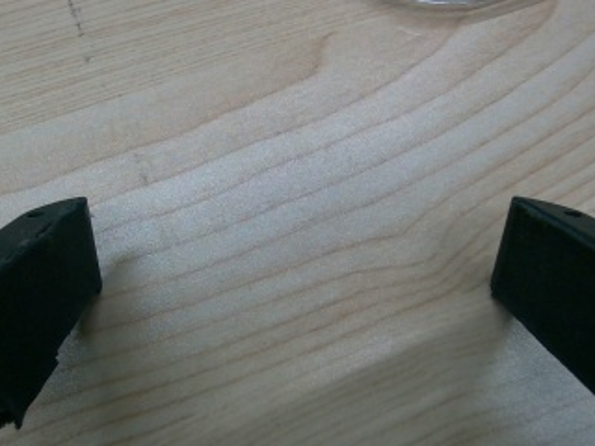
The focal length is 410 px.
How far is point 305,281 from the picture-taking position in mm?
98

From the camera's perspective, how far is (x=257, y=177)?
0.107 metres

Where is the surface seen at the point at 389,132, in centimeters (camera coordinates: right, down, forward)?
(2.6, -2.5, 11.6)

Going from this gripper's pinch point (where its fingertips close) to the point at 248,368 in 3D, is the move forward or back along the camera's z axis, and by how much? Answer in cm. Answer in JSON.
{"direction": "back", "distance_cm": 2.2}

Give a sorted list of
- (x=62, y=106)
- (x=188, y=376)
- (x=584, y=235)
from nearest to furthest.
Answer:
(x=584, y=235)
(x=188, y=376)
(x=62, y=106)

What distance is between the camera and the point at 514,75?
127 millimetres

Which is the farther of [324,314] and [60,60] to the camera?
[60,60]

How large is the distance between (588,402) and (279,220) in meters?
0.081

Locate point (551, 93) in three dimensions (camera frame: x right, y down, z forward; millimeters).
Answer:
(75, -39, 126)

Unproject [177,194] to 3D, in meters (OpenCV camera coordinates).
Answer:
(-0.031, -0.008, 0.103)

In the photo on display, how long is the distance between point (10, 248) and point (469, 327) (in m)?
0.096

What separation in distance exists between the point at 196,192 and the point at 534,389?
0.302 ft

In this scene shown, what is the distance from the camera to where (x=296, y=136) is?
113 millimetres

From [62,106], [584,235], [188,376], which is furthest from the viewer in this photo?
[62,106]

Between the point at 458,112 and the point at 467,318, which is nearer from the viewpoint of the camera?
the point at 467,318

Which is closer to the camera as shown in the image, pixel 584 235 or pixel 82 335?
pixel 584 235

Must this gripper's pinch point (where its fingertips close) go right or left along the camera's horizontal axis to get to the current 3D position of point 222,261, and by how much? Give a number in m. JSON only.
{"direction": "left", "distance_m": 0.020}

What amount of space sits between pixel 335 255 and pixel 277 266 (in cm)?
1.5

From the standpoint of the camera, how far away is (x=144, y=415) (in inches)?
3.32

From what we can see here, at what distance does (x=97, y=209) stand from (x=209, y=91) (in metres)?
0.046

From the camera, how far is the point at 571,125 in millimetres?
122

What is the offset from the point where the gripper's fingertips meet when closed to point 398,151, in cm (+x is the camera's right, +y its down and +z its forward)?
(2.6, -2.2, 0.1)

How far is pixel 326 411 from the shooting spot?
0.088 meters

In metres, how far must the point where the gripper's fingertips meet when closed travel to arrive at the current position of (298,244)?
0.011

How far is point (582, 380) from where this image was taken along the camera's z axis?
2.66 inches

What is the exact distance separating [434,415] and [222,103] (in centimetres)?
9.6

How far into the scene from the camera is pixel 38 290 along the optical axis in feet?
0.207
